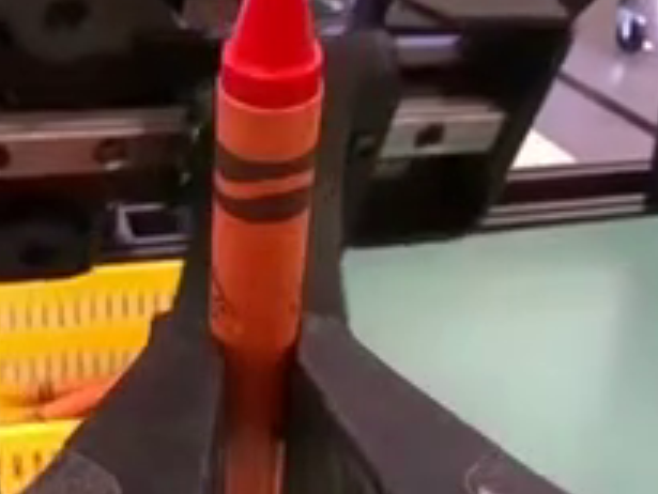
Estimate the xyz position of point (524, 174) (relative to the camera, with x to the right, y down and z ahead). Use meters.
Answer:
(0.118, -0.046, 0.670)

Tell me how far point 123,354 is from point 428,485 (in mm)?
409

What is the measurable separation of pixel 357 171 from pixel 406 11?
31 millimetres

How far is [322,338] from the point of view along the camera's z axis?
0.102 metres

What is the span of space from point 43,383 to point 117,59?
308 mm

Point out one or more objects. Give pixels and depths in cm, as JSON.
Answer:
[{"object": "held crayon", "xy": [261, 213], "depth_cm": 9.1}]

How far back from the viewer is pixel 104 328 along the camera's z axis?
0.459 metres

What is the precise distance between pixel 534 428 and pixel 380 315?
0.107 m

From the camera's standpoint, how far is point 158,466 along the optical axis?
0.072 m

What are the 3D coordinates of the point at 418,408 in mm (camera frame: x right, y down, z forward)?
(7, 13, 86)

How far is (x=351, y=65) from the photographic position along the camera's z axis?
172 millimetres

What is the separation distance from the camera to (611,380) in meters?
0.522

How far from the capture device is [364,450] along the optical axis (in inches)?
3.03

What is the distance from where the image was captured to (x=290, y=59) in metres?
0.086

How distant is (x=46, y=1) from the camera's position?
0.165 m
